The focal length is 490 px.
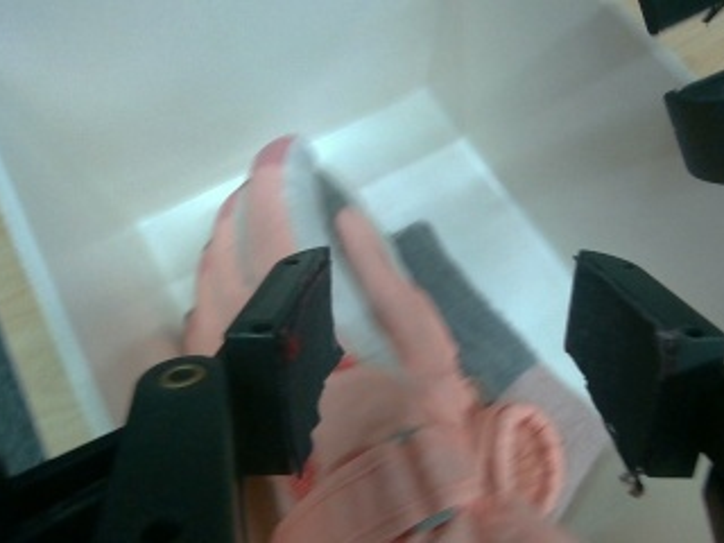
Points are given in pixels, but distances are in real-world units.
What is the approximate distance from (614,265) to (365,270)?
0.091m

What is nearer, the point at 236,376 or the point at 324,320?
the point at 236,376

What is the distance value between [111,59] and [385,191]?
0.153 metres

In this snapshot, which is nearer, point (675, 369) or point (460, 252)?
point (675, 369)

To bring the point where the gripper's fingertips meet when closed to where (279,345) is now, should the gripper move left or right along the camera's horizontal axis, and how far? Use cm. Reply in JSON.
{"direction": "left", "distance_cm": 3.2}

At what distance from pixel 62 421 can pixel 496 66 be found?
0.938ft

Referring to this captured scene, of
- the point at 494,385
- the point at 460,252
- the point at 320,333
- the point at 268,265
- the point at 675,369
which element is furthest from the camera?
the point at 460,252

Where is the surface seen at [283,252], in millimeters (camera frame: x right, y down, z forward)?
(-25, -6, 165)

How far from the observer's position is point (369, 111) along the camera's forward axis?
31.9cm

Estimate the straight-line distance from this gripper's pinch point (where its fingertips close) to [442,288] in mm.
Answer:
153

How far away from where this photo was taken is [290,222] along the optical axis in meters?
0.170

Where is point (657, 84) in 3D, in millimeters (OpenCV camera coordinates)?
(113, -72, 177)

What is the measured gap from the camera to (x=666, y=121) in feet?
0.594

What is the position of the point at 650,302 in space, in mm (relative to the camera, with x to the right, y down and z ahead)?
(48, 5, 77)

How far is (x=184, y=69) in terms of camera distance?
227mm

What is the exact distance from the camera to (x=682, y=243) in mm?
202

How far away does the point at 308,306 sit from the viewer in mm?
88

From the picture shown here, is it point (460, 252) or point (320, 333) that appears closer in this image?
point (320, 333)

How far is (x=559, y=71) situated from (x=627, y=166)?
2.14 inches

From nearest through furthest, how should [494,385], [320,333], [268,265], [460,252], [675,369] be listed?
[675,369] → [320,333] → [268,265] → [494,385] → [460,252]

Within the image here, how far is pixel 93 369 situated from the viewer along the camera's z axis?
0.137 m

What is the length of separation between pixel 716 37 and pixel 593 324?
395mm

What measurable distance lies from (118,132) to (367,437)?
190 mm

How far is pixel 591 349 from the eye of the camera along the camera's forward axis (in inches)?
3.65

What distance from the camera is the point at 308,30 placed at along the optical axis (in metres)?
0.243

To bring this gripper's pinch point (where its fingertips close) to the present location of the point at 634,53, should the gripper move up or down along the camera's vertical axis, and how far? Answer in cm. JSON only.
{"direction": "up", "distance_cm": 9.2}

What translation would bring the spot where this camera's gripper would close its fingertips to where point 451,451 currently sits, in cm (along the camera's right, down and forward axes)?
(0.3, 4.0, 1.5)
